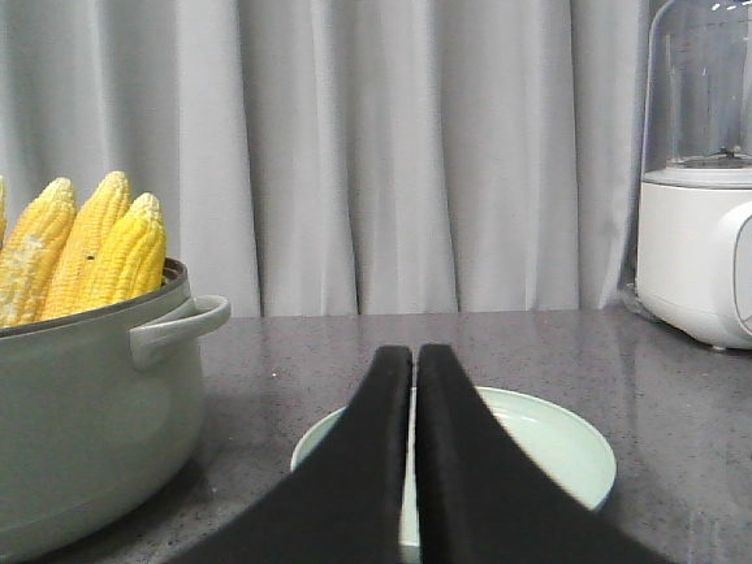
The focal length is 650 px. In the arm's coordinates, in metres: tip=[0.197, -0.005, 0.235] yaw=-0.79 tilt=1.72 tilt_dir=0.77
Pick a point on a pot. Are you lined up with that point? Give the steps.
Pot: pixel (102, 382)
Spot straight below the gripper: below the picture
Error right in the picture ≈ -0.169 m
Error up in the picture ≈ 0.213 m
Picture right, in the arm's axes = (cos(yaw), sin(yaw)) = (cos(-0.79), sin(-0.79)) = (0.704, -0.710)
Picture up, in the arm's axes = (-sin(yaw), cos(yaw)) = (0.710, 0.704)
Move = error right × picture right + error up × picture up = -0.169 × (0.704, -0.710) + 0.213 × (0.710, 0.704) = (0.032, 0.270) m
New position = tip + move = (0.197, -0.005) + (0.032, 0.270) = (0.229, 0.265) m
Distance to move = √(0.032² + 0.270²) = 0.272 m
Lined up (within 0.02 m)? 0.272 ≥ 0.02, so no
